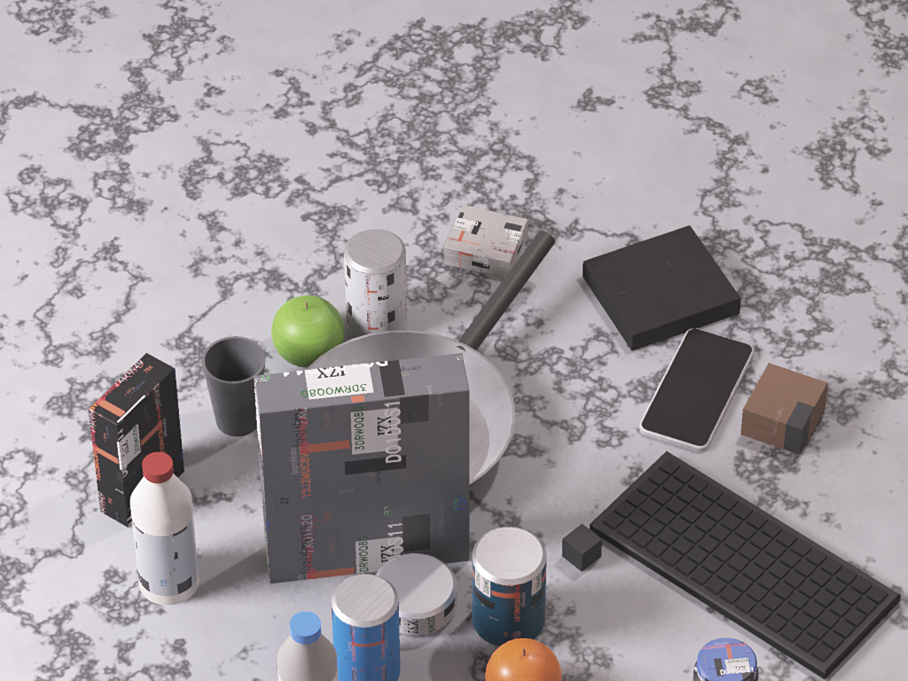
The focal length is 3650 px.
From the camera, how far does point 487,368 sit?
12.729 ft

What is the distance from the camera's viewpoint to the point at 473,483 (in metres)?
3.79

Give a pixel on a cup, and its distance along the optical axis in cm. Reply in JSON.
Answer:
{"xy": [233, 382], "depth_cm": 379.2}

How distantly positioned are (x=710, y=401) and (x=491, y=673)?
46.2 centimetres

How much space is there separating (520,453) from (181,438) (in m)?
0.36

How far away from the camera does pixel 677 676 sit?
11.990ft

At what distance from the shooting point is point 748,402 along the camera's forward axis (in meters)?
3.84

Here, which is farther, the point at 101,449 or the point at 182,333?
the point at 182,333

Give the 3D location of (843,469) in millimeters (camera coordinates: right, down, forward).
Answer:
(410, 136, 3836)

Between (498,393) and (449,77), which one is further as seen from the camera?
(449,77)

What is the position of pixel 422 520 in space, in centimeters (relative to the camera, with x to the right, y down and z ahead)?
(-3.2, 18.2, 369.4)

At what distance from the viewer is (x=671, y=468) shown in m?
3.81

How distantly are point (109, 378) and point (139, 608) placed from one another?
31.8cm

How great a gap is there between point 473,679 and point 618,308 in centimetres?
50.8

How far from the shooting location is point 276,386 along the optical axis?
3561 millimetres

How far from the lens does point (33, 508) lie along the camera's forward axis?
3.80 m

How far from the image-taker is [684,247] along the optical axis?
13.179 feet

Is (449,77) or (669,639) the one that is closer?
(669,639)
